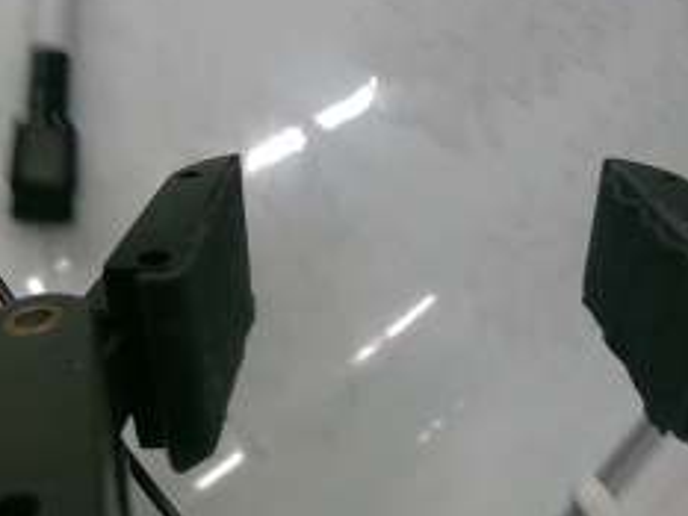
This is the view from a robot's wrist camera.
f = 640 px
- What's the camera's distance to point (137, 355) in cm? Number only.
= 8.6
- Quick one: depth of point (276, 325) in cm? Number only.
= 19.3
- Is point (246, 399) less than 30 centimeters from the camera? Return a boolean.
= True
- Estimate the real-world distance between point (276, 325) and point (636, 51). Measure in cm. Number only.
= 20.4
- Work out how far point (556, 39) is from the camera's viewpoint. Measure in cm. Number only.
= 25.7
